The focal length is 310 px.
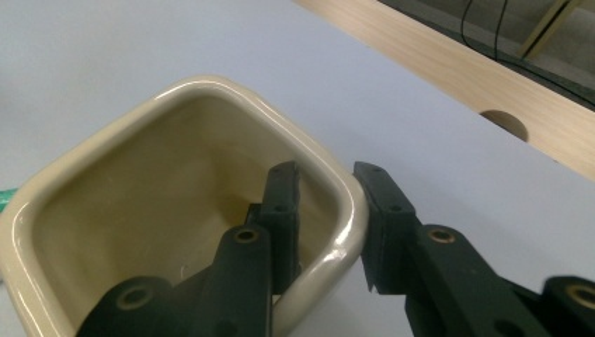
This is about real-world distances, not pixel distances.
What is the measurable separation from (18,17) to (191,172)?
16.94 inches

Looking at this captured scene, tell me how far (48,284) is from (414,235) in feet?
0.259

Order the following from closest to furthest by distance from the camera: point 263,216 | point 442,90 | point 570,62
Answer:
point 263,216
point 442,90
point 570,62

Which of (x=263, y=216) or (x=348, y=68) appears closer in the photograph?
(x=263, y=216)

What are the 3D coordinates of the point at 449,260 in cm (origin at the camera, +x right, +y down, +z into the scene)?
(3.1, 1.9, 6.1)

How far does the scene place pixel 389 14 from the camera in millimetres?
381

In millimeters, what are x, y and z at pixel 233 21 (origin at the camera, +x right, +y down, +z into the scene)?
(-73, -168, 349)

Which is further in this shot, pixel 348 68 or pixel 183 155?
pixel 348 68

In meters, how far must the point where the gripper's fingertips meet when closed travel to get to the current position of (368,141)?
0.163

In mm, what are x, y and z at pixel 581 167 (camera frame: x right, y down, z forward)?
(252, 0, 268)

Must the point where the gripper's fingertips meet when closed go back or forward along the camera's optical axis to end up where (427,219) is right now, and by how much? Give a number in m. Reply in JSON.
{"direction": "forward", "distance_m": 0.115}

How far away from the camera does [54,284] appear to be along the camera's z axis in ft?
0.213

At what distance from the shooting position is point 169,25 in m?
0.350

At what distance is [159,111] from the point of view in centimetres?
8.7

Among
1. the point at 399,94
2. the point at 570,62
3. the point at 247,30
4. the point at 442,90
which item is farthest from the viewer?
the point at 570,62

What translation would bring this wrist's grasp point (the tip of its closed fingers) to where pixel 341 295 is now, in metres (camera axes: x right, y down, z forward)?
(0.021, 0.078, 0.090)

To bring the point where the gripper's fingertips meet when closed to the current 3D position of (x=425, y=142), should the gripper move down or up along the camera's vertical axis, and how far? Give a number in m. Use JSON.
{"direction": "up", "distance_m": 0.028}

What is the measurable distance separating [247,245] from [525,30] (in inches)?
65.93

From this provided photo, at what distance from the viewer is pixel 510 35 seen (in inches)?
50.02

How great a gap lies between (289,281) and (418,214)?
183 millimetres

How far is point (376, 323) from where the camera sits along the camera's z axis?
19.4 cm

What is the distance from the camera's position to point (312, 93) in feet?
0.956

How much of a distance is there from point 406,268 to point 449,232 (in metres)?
0.013

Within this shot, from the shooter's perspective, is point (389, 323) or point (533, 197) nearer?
point (389, 323)

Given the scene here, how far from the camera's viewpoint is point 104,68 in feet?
1.046

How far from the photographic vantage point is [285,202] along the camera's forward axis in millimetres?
74

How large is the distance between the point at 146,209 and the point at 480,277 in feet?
0.327
